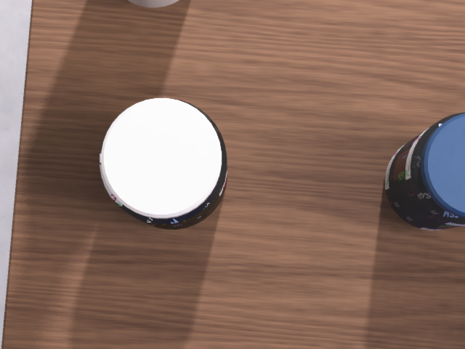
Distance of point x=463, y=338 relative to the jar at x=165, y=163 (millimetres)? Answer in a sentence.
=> The jar at x=165, y=163 and point x=463, y=338 are 284 mm apart.
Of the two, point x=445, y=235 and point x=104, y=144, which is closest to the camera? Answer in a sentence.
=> Of point x=445, y=235 and point x=104, y=144, nearest the camera position is point x=104, y=144.
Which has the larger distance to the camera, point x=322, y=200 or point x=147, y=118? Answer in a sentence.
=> Comparing point x=322, y=200 with point x=147, y=118, the object at greater depth is point x=322, y=200.
